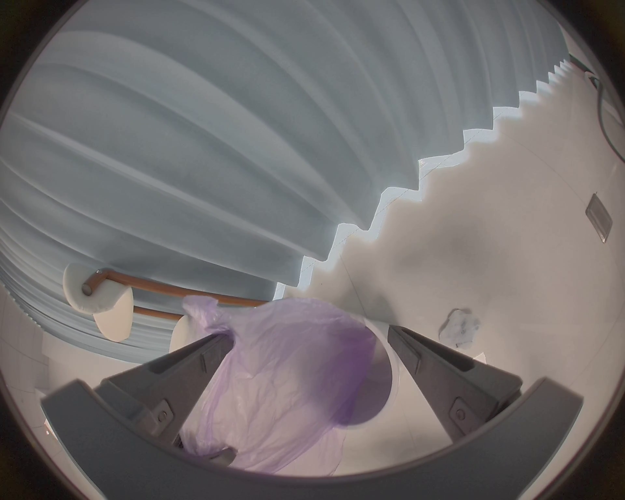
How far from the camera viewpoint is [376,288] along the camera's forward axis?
0.506 m

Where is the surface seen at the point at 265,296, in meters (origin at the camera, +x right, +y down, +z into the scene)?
(-0.184, 0.182, 0.643)

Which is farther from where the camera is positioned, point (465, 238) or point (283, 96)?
point (465, 238)

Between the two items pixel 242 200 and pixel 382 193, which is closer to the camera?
pixel 242 200

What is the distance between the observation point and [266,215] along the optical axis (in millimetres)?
442

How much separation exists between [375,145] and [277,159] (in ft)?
0.834

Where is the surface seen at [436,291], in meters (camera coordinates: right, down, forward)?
(0.327, 0.108, 0.375)

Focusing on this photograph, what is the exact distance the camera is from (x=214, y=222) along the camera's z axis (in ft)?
1.490

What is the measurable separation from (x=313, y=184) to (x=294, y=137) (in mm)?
129

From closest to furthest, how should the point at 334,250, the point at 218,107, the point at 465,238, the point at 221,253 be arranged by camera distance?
the point at 218,107 < the point at 465,238 < the point at 221,253 < the point at 334,250

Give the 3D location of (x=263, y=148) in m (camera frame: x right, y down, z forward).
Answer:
(-0.103, -0.218, 0.323)

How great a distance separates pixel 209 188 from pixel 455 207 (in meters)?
0.657

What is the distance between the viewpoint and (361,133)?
357 millimetres

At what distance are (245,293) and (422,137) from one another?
754mm

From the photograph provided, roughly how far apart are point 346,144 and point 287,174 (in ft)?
0.555

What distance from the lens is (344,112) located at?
30.8 cm

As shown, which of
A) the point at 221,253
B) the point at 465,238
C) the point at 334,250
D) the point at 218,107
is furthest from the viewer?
the point at 334,250

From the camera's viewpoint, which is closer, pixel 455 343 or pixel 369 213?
pixel 455 343

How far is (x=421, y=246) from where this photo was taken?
444mm

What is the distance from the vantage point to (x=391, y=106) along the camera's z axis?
28.7 cm

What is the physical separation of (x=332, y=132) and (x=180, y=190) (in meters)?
0.367

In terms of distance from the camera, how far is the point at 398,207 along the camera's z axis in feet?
1.754

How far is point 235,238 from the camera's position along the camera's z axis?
19.99 inches
